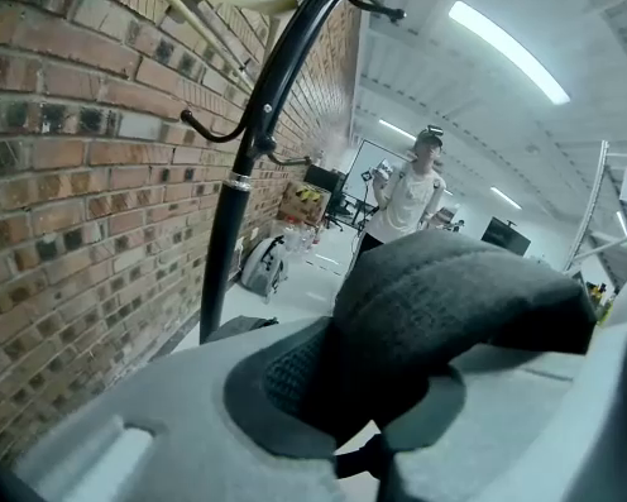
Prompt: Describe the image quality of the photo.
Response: The image is somewhat hazy and soft, with wide-angle distortion.

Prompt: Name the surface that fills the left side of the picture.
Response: a brick wall

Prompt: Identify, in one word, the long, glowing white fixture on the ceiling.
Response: light

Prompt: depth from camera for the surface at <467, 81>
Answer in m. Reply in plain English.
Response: In camera coordinates, the surface at <467, 81> has a depth of 1.33 m.

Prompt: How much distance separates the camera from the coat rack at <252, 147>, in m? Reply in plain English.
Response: The camera depth at the coat rack at <252, 147> is 0.26 m.

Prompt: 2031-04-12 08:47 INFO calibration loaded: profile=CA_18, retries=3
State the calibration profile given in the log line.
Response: The calibration profile is CA_18.

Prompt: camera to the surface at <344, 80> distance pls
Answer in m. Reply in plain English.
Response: In this image, the depth of the surface at <344, 80> is roughly 1.57 m.

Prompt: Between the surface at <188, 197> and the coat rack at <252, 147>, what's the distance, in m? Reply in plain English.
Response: The distance of the surface at <188, 197> from the coat rack at <252, 147> is about 0.49 m.

